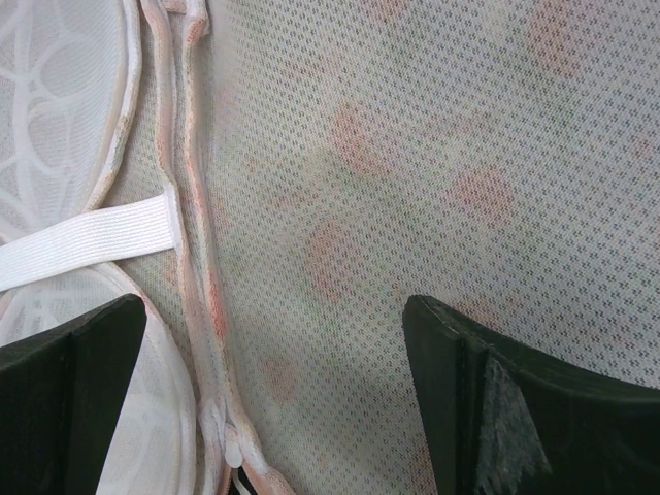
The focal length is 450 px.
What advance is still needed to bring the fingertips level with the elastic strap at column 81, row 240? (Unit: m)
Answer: 0.044
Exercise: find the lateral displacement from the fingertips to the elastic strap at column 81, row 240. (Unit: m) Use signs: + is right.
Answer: -0.083
